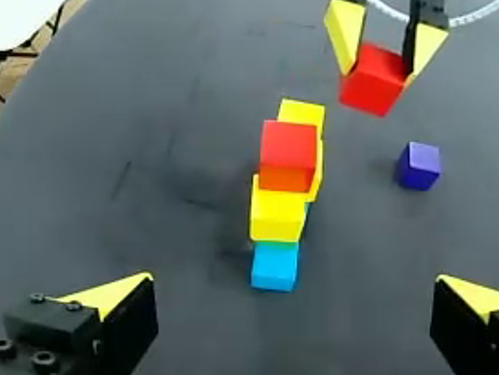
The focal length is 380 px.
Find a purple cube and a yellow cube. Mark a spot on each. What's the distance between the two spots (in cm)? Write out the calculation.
Purple cube: pixel (417, 168), depth ≈ 32.3 cm
Yellow cube: pixel (277, 210), depth ≈ 21.6 cm
Offset across the image ≈ 11.9 cm
Depth offset = 32.3 - 21.6 = 10.7 cm
Straight-line distance = √(offset across the image² + depth offset²) = √(11.9² + 10.7²) = 16.0 cm
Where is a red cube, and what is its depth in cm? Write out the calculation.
Pixel: (288, 142)
Edge pixels: (286, 189), (290, 122)
Span in the image = √((290 - 286)² + (189 - 122)²) = 67 px
Physical span ≈ 3.8 cm
Depth = focal length · physical span / span in the image = 380 · 3.8 / 67 = 21.6 cm
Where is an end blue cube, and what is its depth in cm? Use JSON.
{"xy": [277, 259], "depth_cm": 25.7}
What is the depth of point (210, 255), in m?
0.284
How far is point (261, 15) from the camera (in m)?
0.482
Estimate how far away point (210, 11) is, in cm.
47.7
